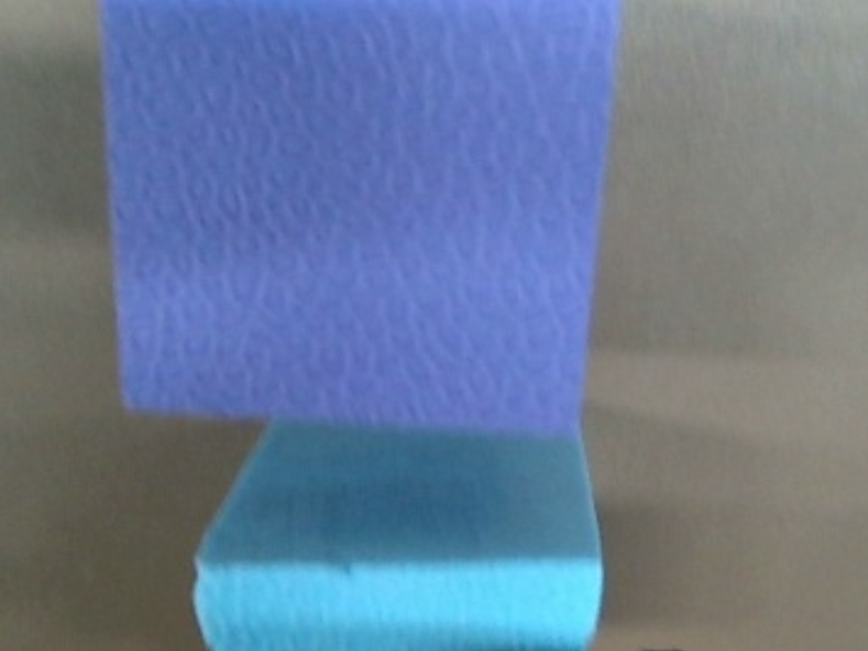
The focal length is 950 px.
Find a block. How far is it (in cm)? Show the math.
Pixel: (360, 121)
Edge pixels: (109, 163), (597, 194)
Size in pixels = sqrt((597 - 109)^2 + (194 - 163)^2) = 489 px
Physical size: about 5.8 cm
Distance = focal length * physical size / size in pixels = 950 * 5.8 / 489 = 11.3 cm
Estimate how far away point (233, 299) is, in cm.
11.7
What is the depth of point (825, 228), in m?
0.172
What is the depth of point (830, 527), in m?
0.192
